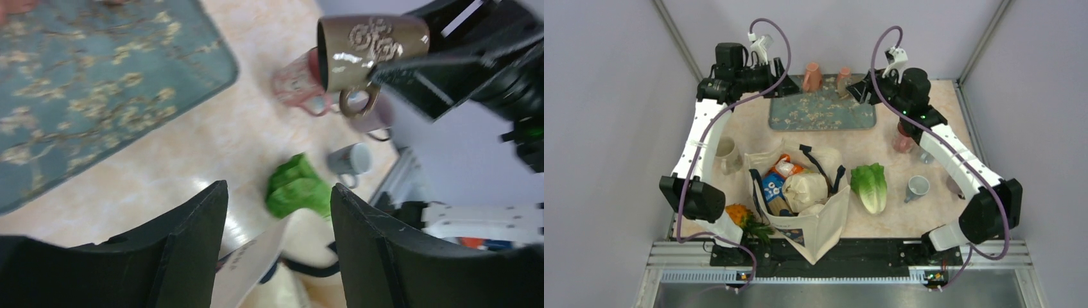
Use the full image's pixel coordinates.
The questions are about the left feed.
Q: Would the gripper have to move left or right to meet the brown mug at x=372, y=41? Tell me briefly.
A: From what I can see, right.
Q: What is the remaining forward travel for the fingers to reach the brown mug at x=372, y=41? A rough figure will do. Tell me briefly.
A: The brown mug at x=372, y=41 is 13 centimetres ahead.
